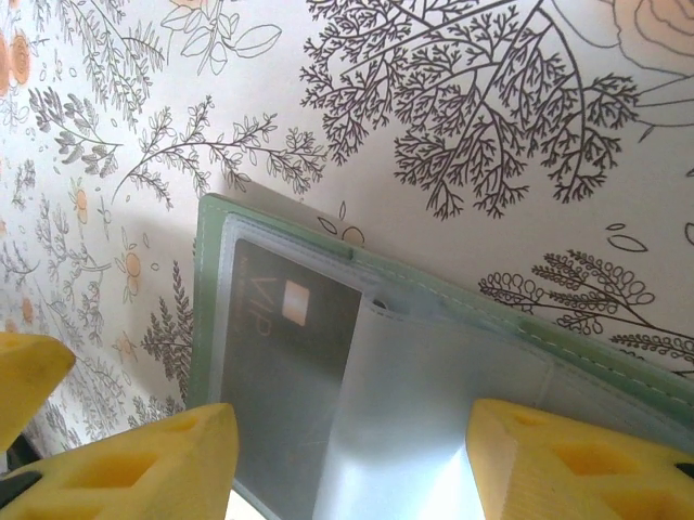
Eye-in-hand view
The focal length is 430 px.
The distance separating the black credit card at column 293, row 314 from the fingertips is four centimetres.
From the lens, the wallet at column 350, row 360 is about ten centimetres away.
